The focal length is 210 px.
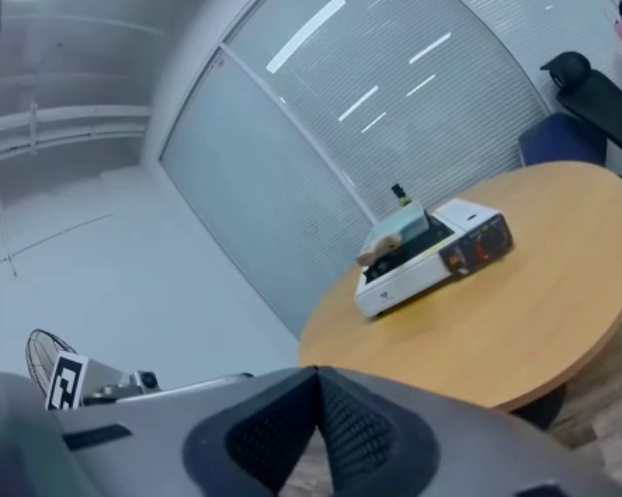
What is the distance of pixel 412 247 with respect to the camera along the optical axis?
411 mm

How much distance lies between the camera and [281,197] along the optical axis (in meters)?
1.263

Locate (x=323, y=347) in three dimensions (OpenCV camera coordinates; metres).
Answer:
(0.030, 0.243, 0.488)

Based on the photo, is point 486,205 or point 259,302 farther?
point 259,302

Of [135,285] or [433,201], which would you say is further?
[135,285]

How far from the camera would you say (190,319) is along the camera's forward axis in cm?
126.8

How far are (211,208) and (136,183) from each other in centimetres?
77.8

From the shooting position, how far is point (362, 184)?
1.068m

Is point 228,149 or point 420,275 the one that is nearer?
point 420,275

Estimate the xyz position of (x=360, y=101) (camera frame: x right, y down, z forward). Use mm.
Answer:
(234, -724, 916)

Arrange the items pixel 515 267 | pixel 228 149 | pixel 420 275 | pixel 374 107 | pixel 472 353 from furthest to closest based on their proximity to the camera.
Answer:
1. pixel 228 149
2. pixel 374 107
3. pixel 420 275
4. pixel 515 267
5. pixel 472 353

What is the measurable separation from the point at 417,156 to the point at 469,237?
775mm

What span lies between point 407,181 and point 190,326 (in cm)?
155.5

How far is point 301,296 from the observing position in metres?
1.479

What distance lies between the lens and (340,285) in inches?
36.01

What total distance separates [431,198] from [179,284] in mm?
1641

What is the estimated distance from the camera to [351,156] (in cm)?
103.8

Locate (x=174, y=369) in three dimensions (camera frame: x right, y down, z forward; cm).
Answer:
(-83.7, 72.6, 105.6)

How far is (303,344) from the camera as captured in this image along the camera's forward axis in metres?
0.587

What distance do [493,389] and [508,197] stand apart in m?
0.572

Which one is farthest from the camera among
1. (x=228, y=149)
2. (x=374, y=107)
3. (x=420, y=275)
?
(x=228, y=149)

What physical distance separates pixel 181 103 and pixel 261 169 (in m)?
0.848

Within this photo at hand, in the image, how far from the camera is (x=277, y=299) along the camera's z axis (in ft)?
5.151
